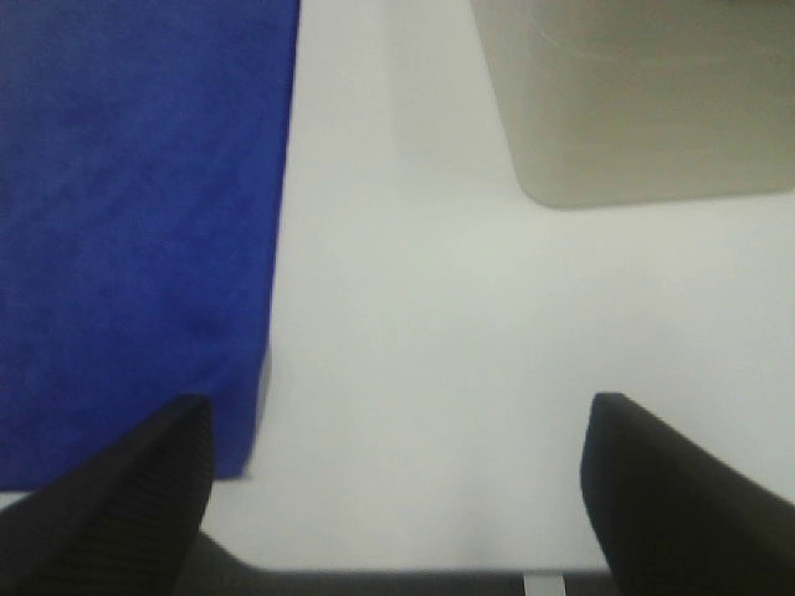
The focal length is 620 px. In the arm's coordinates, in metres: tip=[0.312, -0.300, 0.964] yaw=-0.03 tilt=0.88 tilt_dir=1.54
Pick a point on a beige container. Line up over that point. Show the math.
Beige container: pixel (634, 99)
Spot straight below the gripper: (387, 559)
Error right in the image: about 0.138 m
Error up in the image: about 0.228 m
Image right, in the arm's axes = (cos(yaw), sin(yaw)) = (cos(-0.03), sin(-0.03)) = (1.000, -0.030)
Image up, in the arm's axes = (-sin(yaw), cos(yaw)) = (0.030, 1.000)
Move = error right * image right + error up * image up = 0.138 * (1.000, -0.030) + 0.228 * (0.030, 1.000) = (0.145, 0.224) m
Target = tip + move = (0.312, -0.300) + (0.145, 0.224) = (0.457, -0.076) m
Length of the move = sqrt(0.145^2 + 0.224^2) = 0.267 m
Lined up already (within 0.02 m)? 0.267 >= 0.02, so no
